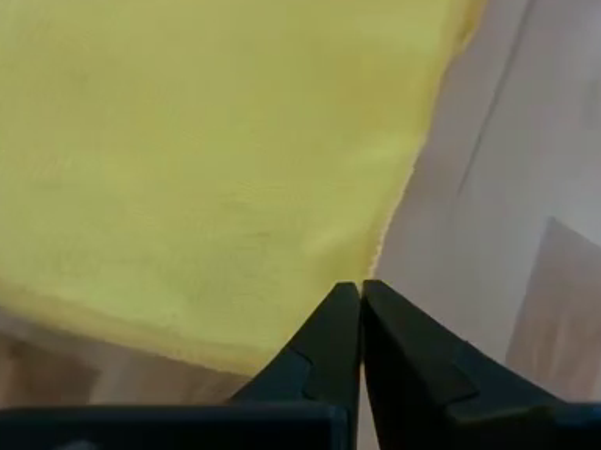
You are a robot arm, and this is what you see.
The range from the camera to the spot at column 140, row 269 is 15 cm.
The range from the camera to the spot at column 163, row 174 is 15 cm.
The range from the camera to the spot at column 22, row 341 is 14 cm.
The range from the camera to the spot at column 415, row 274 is 18 cm.
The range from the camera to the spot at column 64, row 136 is 14 cm.
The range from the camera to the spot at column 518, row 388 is 6 cm.
